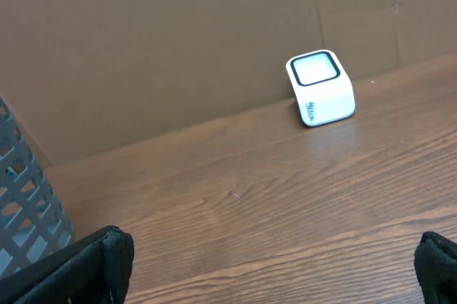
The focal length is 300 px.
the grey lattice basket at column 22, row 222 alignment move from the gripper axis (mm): 225 to the left, 114 down
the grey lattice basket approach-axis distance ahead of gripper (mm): 137
